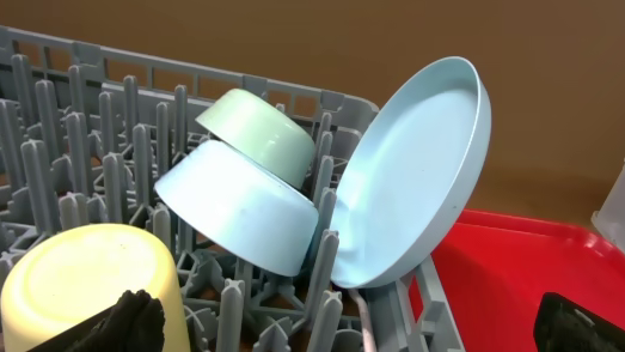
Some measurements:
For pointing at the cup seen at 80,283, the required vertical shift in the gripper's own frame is down.
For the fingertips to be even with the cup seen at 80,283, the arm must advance 40 mm.
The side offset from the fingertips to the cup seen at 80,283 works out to 100 mm left.
